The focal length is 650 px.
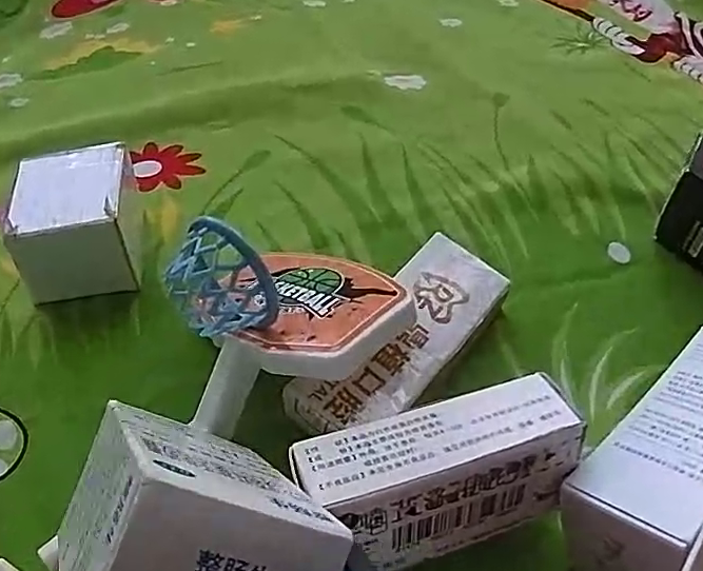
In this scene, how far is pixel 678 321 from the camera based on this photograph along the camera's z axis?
0.742ft

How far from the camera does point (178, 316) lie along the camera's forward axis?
0.21 meters

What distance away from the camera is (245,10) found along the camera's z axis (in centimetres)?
34.7

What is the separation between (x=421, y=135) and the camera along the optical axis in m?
0.28

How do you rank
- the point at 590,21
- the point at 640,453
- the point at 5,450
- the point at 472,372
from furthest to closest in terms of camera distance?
the point at 590,21
the point at 472,372
the point at 5,450
the point at 640,453

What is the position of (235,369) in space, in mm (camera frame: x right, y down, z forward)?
(-32, 23, 179)

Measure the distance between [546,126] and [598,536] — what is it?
0.19m

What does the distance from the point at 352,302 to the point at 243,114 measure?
135mm

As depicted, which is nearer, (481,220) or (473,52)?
(481,220)

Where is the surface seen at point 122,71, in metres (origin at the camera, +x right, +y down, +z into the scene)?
(-0.109, -0.112, 0.305)

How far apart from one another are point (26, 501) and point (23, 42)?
0.28m

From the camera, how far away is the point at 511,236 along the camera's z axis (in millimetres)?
243

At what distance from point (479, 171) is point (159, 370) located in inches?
5.96

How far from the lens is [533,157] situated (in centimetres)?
27.2

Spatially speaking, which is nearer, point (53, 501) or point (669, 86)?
point (53, 501)

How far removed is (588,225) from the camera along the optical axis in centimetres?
25.1

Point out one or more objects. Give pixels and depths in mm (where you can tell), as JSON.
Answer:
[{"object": "small plain white box", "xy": [73, 222], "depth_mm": 189}, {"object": "toy basketball hoop", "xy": [268, 307]}, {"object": "green cartoon cloth", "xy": [320, 128], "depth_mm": 277}]

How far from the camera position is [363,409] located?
17.8 centimetres
